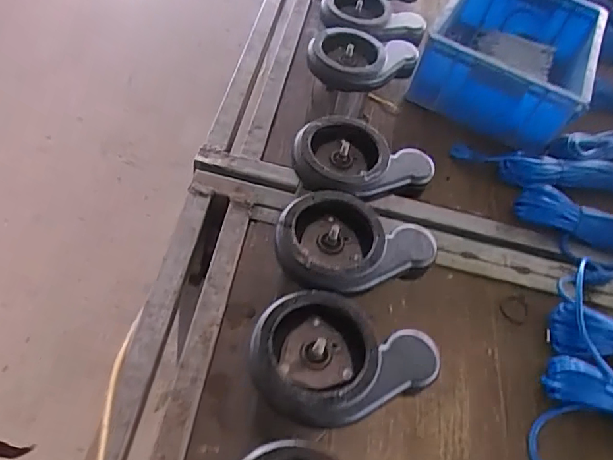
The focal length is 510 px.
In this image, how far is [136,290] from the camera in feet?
5.121

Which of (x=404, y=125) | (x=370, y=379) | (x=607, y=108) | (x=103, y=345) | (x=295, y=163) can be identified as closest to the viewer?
(x=370, y=379)

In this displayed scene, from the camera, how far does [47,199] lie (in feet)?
5.562

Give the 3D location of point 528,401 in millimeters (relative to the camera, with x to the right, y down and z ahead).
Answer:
(293, 226, 666)

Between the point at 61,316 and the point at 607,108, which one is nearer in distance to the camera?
the point at 607,108

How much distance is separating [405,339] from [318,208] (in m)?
0.172

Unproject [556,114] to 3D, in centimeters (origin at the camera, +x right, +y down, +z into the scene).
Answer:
(47.2, -21.8, 95.6)

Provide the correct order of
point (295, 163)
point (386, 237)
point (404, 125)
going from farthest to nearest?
point (404, 125), point (295, 163), point (386, 237)

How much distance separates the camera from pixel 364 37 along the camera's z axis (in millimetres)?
790

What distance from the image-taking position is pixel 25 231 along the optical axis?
1629 mm

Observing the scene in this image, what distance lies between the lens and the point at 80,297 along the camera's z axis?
5.139ft

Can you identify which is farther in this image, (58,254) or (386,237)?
(58,254)

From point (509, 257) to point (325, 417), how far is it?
52.3 cm

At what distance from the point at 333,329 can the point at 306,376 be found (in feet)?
0.179

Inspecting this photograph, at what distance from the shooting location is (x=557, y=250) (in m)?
0.856

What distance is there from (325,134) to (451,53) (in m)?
0.455

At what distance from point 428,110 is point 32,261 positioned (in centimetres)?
129.9

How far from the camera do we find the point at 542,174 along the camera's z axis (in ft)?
3.015

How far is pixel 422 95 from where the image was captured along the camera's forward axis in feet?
3.313

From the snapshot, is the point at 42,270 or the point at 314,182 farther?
the point at 42,270

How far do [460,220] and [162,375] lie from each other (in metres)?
0.921

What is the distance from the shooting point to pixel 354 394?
43.3cm

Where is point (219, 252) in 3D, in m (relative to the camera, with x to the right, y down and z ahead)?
(-0.125, 0.032, 0.724)
